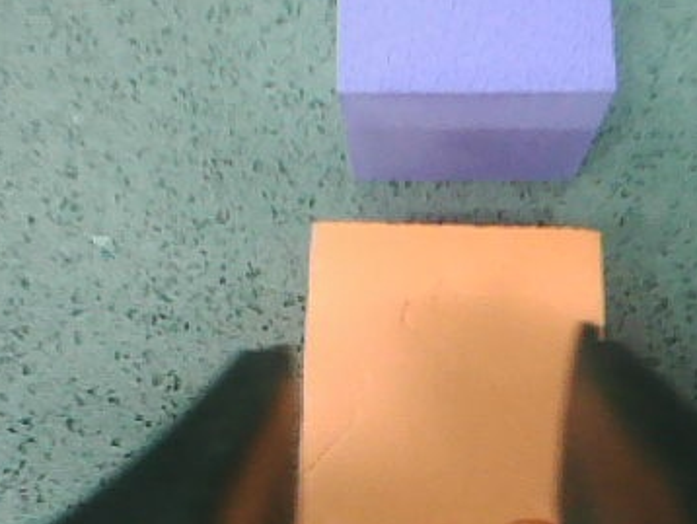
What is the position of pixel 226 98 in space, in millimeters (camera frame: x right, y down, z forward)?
(-34, -46, 270)

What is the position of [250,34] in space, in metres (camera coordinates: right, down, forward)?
(-0.028, -0.066, 0.275)

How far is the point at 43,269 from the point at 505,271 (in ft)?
0.431

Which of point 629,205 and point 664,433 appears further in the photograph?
point 629,205

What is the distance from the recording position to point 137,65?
0.275 metres

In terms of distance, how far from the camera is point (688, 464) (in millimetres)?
87

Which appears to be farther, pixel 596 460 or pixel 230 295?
pixel 230 295

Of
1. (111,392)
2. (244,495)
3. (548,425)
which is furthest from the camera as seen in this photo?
(111,392)

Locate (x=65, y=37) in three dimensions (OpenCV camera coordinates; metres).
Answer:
(-0.081, -0.064, 0.278)

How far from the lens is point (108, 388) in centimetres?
25.4

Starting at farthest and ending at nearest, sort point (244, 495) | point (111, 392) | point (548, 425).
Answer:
point (111, 392) > point (548, 425) > point (244, 495)

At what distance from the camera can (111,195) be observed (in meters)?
0.266

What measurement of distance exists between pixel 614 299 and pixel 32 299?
0.153 m

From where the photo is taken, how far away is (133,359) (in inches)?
10.04

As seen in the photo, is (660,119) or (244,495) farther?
(660,119)

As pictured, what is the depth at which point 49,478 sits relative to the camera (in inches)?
9.82

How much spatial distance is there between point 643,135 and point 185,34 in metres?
0.133

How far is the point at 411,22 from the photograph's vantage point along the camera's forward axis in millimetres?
206

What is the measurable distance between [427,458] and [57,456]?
0.109 m

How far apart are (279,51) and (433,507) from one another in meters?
0.143

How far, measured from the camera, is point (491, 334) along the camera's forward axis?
19.1cm

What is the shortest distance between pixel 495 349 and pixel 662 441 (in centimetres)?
9.8

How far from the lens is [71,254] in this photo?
0.263 meters
